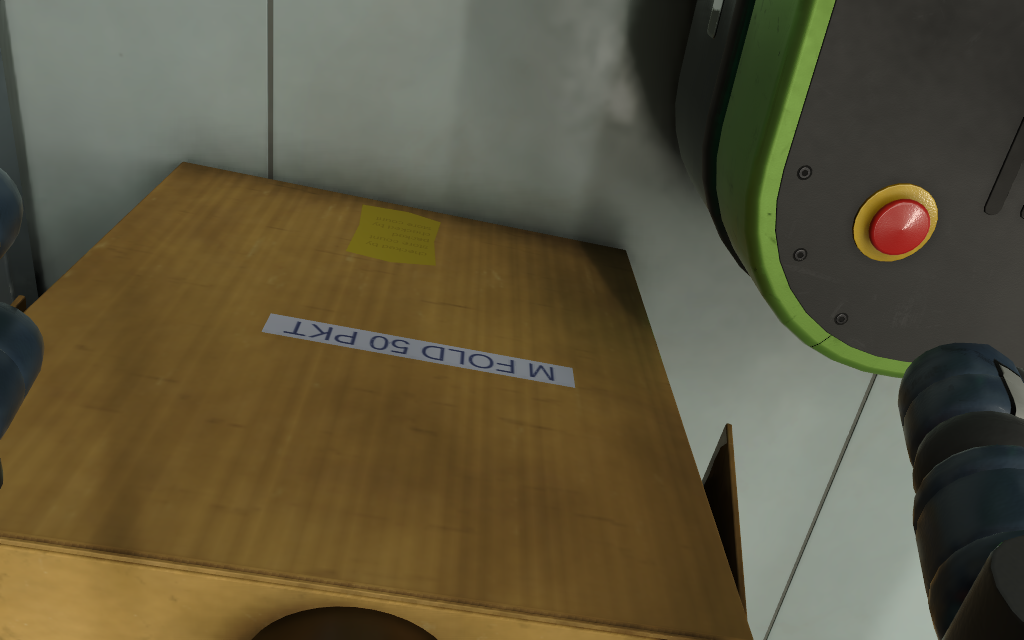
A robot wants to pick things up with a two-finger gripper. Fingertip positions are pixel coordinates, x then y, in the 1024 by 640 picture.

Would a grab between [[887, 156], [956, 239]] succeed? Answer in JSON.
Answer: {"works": false, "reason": "slips"}

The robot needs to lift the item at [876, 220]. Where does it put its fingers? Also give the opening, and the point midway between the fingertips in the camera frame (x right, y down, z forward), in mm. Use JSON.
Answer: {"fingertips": [[856, 257], [934, 186]], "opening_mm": 56, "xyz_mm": [219, -56, 475]}

